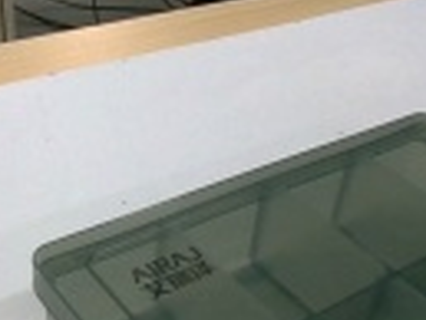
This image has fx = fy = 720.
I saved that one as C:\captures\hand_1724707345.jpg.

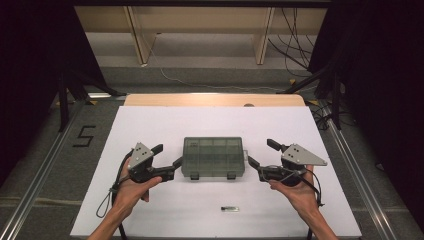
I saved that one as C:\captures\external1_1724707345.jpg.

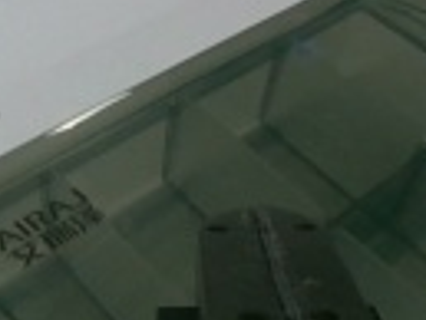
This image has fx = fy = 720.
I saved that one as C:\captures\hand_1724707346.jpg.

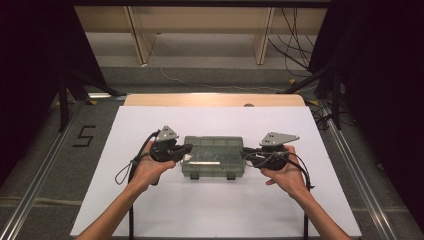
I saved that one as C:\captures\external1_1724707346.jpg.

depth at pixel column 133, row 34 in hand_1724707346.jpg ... 34.8 cm
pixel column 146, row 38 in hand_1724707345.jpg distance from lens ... 53.3 cm
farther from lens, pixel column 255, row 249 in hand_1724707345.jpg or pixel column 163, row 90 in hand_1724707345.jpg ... pixel column 163, row 90 in hand_1724707345.jpg
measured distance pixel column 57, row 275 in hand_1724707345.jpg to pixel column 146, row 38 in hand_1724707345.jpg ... 33.5 cm
